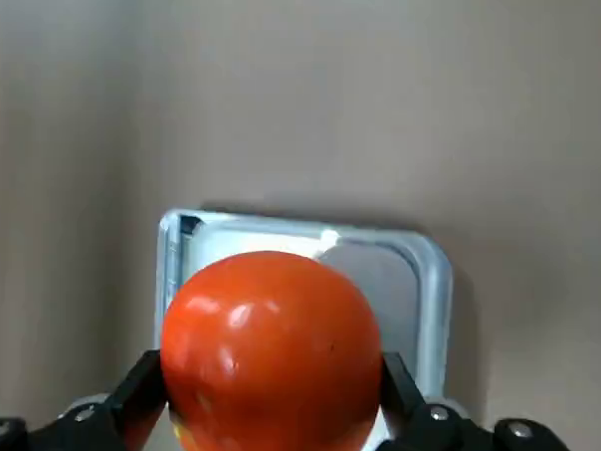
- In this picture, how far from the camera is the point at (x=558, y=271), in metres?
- 0.175 m.
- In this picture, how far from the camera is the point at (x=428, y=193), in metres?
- 0.204 m.
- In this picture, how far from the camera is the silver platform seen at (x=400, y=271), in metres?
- 0.177 m.
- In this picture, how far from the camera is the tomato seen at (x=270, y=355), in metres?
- 0.115 m.
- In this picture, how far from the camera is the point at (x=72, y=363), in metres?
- 0.397 m.
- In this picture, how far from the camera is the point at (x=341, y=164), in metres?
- 0.230 m.
